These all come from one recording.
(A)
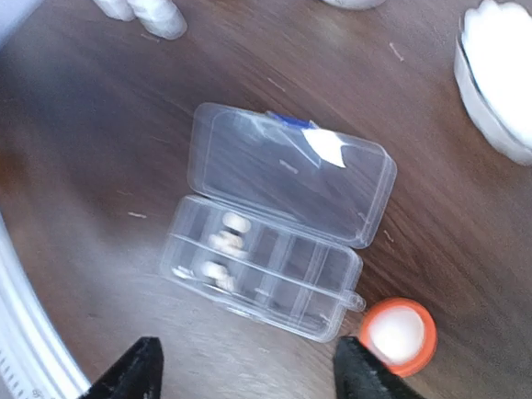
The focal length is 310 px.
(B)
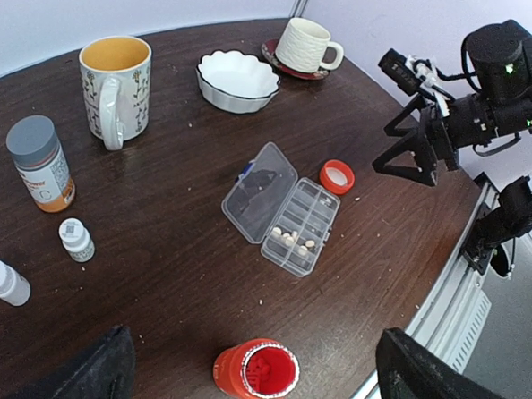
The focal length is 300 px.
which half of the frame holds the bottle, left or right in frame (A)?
Left.
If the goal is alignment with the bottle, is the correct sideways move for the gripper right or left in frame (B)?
Left.
